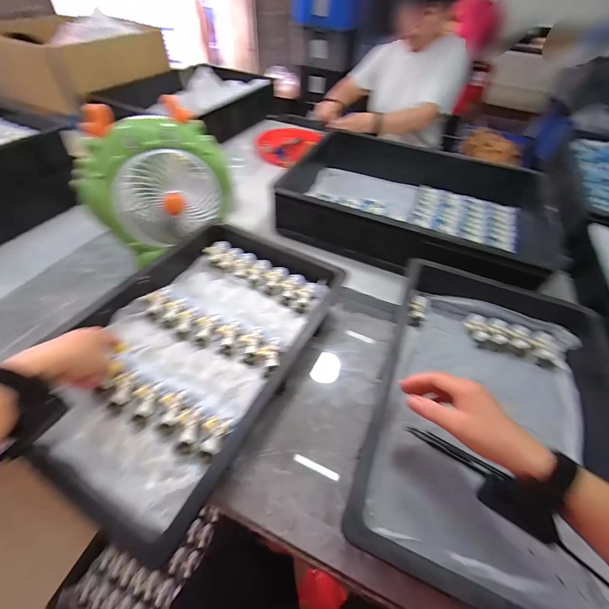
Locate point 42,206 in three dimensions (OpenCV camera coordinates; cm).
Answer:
(-60.7, -22.8, 66.0)

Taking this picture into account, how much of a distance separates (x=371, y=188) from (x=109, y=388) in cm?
77.6

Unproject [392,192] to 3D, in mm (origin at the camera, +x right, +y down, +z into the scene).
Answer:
(253, -321, 815)

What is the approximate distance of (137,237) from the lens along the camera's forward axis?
53.6 centimetres

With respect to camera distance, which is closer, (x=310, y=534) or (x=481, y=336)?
(x=310, y=534)

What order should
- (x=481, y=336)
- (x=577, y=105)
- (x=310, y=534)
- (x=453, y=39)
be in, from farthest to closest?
1. (x=577, y=105)
2. (x=453, y=39)
3. (x=481, y=336)
4. (x=310, y=534)

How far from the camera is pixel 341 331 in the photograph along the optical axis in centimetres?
52.2

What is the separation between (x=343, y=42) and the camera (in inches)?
74.89

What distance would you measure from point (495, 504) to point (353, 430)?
0.173 metres

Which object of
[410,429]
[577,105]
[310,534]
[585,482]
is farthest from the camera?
[577,105]

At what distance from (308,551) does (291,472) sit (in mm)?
82

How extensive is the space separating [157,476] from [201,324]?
212mm

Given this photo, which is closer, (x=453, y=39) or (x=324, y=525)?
(x=324, y=525)

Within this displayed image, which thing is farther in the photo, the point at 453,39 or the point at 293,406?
the point at 453,39

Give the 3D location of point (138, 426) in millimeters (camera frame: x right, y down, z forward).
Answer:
(-221, 162, 379)

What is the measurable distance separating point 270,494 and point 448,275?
0.468m

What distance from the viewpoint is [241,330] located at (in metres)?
0.467

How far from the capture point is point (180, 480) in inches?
13.49

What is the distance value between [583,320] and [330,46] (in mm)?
2338

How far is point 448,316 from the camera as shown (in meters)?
0.545

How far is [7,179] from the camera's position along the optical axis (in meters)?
0.585

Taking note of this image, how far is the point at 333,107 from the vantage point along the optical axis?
3.321 feet

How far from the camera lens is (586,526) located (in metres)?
0.240
